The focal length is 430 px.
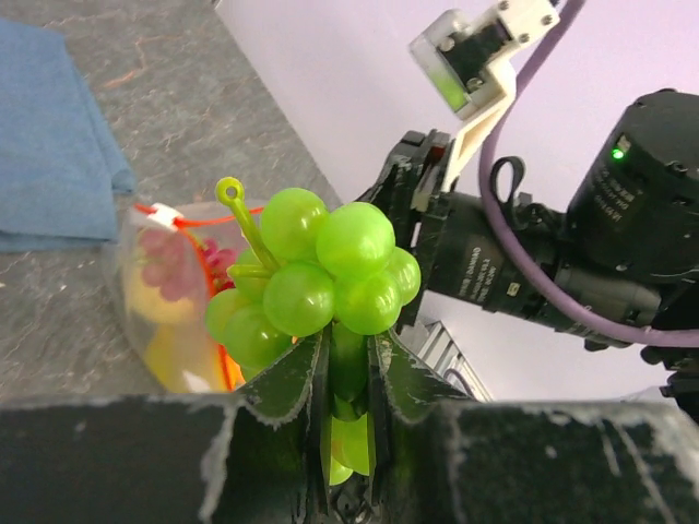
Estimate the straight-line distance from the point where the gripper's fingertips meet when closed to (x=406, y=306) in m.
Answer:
0.076

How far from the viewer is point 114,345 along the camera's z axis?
1.265ft

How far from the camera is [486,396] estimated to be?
812 mm

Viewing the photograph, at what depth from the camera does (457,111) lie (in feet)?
0.608

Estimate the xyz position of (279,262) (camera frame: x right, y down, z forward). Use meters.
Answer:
(-0.023, 0.000, 0.127)

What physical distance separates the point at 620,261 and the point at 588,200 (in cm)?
2.9

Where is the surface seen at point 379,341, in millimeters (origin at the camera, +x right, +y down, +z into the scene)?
(6, 21, 110)

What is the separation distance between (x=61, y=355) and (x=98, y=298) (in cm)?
6.0

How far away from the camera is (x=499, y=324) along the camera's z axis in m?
0.770

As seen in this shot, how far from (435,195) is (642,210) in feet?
0.253

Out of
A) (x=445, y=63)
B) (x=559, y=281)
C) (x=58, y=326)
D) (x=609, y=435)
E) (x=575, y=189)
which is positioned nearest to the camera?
(x=609, y=435)

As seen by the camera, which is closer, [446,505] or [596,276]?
[446,505]

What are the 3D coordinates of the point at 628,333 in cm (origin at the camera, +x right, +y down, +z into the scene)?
(12.5, 3.3, 19.3)

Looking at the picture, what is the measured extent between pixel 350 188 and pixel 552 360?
1.542 feet

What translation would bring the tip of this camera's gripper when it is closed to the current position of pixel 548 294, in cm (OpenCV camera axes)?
(9.1, -0.4, 4.7)

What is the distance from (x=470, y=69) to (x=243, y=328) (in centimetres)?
13.5

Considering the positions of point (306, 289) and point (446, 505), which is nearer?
point (446, 505)

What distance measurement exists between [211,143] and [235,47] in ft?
0.803

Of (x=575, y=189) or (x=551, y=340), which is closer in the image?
(x=575, y=189)

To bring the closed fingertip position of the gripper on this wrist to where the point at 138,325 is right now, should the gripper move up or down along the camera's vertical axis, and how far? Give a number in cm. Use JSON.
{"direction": "down", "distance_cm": 3.9}

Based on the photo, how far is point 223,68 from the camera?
67.1 centimetres

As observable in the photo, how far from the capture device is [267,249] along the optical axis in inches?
5.09

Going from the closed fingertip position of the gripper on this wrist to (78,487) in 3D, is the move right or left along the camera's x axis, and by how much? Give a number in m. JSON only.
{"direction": "left", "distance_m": 0.017}

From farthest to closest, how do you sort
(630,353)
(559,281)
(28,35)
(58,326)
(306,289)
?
1. (630,353)
2. (28,35)
3. (58,326)
4. (559,281)
5. (306,289)

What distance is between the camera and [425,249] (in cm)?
19.9

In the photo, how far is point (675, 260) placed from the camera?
0.539ft

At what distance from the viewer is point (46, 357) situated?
34.5 centimetres
